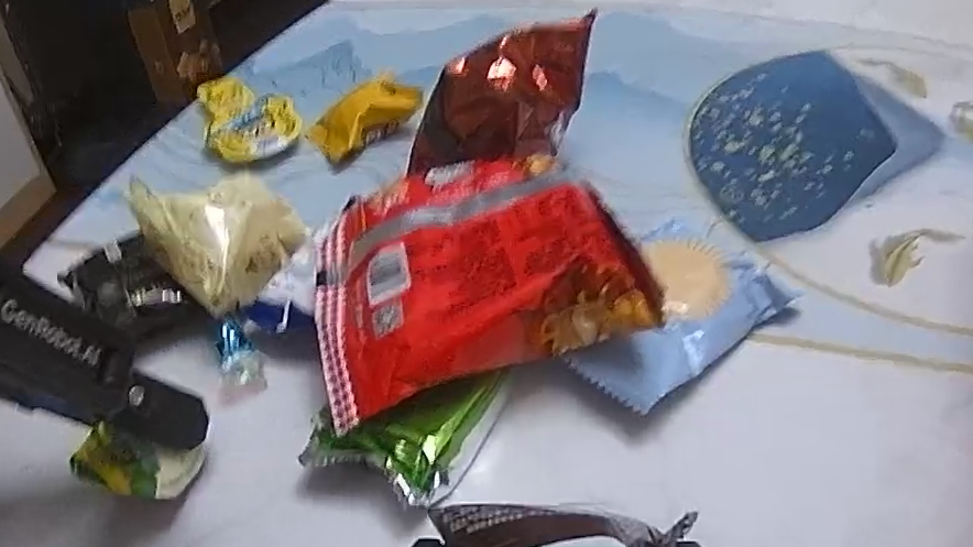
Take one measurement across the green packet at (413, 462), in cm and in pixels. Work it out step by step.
Actual span ≈ 3.2 cm
Edges: (400, 404), (423, 506)
Span in the image = √((423 - 400)² + (506 - 404)²) = 105 px
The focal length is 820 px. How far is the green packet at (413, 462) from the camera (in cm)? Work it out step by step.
Depth = focal length · actual span / span in the image = 820 · 3.2 / 105 = 25.0 cm
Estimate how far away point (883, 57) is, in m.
0.43
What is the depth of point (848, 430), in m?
0.25
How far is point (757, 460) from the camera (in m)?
0.25
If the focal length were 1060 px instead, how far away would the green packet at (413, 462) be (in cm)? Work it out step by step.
Depth = focal length · actual span / span in the image = 1060 · 3.2 / 105 = 32.3 cm
